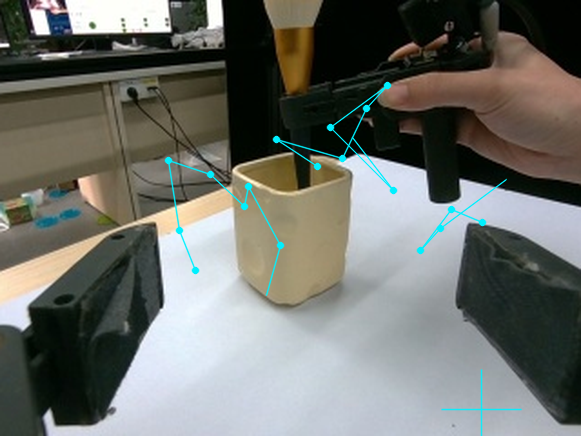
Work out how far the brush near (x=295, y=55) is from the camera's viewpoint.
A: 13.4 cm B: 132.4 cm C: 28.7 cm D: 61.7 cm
C
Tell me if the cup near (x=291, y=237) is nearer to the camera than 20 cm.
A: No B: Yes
A
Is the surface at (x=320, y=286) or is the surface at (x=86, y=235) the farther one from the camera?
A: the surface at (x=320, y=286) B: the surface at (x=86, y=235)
B
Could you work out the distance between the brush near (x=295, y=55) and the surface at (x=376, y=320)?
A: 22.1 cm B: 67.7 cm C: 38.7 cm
A
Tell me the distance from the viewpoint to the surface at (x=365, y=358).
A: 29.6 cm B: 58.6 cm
A
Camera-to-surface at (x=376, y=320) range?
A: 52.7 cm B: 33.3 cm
B
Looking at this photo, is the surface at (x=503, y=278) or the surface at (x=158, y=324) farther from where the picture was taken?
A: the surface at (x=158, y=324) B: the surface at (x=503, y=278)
A
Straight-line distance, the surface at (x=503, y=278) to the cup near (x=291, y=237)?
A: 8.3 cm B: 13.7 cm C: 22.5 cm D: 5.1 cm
C
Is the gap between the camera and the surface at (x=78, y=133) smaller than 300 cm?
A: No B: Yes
B
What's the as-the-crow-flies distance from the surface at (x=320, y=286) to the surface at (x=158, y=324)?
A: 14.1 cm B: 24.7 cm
A
